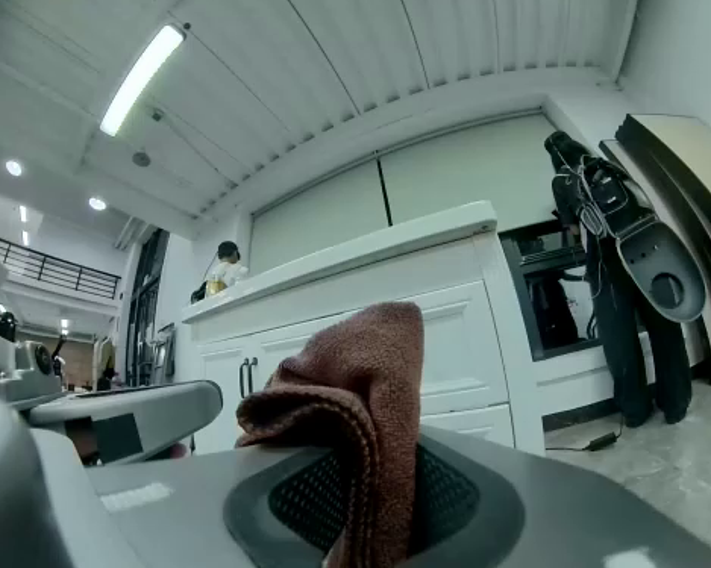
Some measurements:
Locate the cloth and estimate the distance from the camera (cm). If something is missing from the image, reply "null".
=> (355, 464), 6.8 centimetres
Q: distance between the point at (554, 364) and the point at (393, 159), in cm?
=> 218.9
